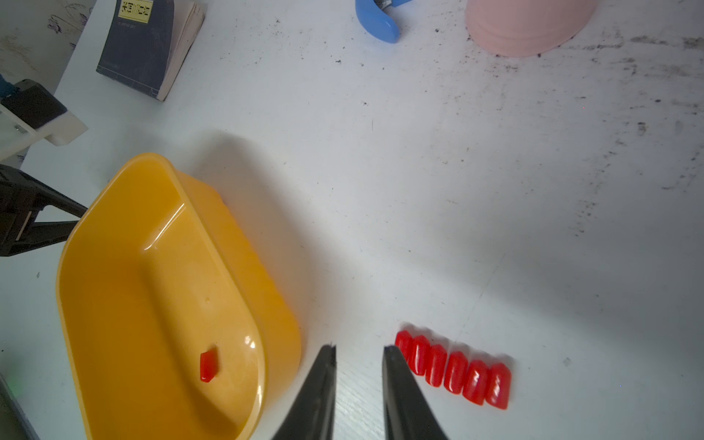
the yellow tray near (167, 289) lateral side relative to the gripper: Left
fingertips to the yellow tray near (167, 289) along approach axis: 14.4 centimetres
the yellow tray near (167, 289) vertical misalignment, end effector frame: Down 9.6 centimetres
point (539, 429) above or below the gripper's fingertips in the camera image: Below
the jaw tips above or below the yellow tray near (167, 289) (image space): Below
